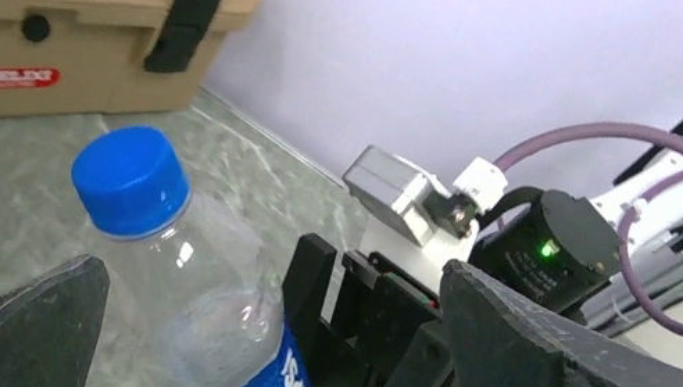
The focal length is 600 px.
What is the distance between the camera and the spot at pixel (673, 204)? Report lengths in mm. around 473 millimeters
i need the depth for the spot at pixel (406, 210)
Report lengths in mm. around 272 millimeters
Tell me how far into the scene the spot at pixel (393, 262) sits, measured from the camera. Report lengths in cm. around 30.8 centimeters
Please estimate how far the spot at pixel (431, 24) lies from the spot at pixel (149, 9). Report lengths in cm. around 32.8 centimeters
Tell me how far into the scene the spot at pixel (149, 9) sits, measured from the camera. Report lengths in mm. around 517 millimeters
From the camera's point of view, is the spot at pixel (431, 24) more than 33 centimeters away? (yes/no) yes
